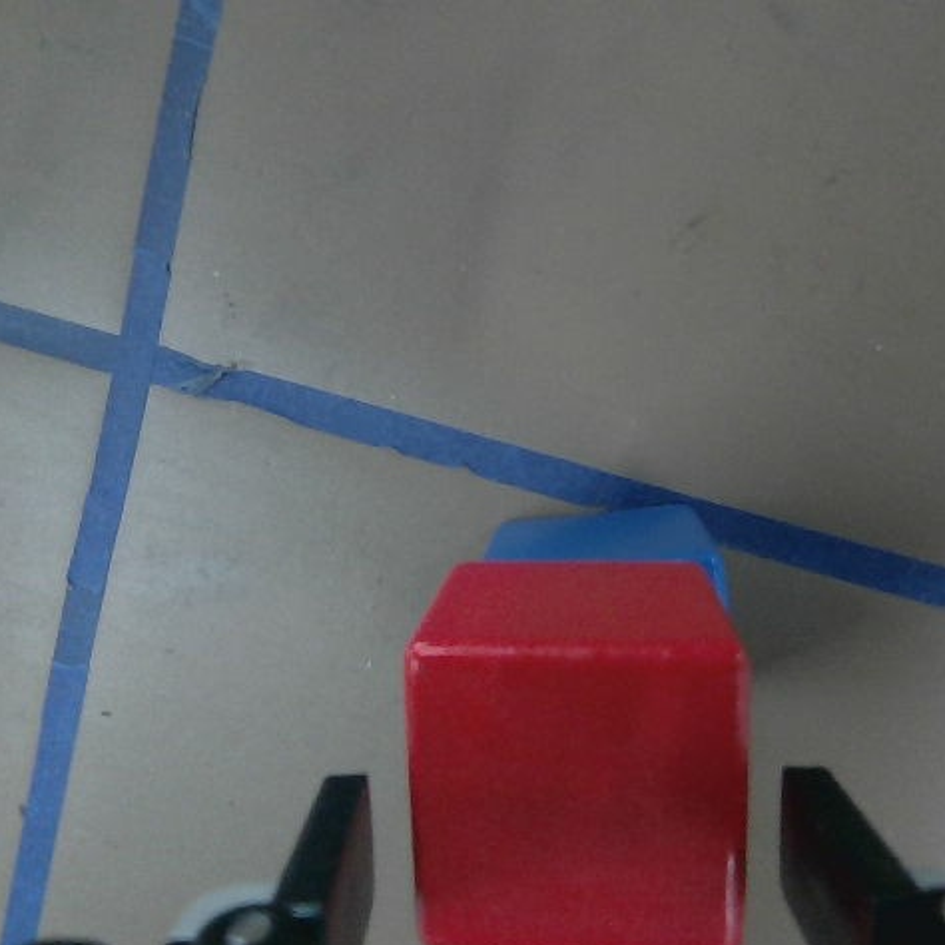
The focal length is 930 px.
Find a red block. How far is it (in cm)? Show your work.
Position in the image: (579, 746)
Opposite edges: (409, 758), (746, 758)
Size in the image = 746 − 409 = 337 px
Physical size ≈ 4.8 cm
Depth = focal length × physical size ÷ size in the image = 930 × 4.8 ÷ 337 = 13.2 cm
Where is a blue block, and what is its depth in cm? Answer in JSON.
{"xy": [613, 543], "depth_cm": 19.2}
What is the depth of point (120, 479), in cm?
23.8
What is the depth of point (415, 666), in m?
0.134
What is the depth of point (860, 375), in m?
0.217
